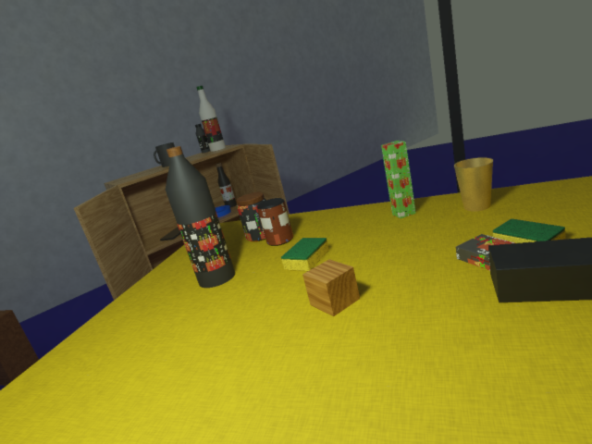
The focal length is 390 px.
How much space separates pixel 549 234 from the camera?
69.5 cm

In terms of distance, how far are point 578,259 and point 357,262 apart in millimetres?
386

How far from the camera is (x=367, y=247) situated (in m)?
0.883

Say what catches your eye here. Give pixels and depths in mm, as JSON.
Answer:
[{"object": "can", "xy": [275, 221], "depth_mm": 992}, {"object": "sponge", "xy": [528, 231], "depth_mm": 722}, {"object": "jar", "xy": [251, 215], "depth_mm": 1053}, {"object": "bottle", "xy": [198, 221], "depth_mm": 827}]

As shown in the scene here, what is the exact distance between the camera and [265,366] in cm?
57.9

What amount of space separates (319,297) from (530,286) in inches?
12.56

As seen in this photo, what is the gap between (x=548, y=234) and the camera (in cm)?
69.6

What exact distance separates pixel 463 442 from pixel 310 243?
0.544 m

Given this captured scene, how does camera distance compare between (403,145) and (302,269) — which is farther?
(403,145)

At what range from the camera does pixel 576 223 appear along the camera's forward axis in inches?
30.09

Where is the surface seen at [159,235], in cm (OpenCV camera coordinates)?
(-64.0, 6.3, 183.8)

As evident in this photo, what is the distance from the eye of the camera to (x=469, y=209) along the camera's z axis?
3.084ft

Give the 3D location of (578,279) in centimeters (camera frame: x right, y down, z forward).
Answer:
(39.3, 8.0, 54.4)

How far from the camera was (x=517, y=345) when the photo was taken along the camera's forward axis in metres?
0.503

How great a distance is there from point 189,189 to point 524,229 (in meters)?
0.657

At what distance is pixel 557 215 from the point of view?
81.2 centimetres

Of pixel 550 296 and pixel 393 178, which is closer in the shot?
pixel 550 296

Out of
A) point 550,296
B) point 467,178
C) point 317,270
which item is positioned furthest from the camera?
point 467,178
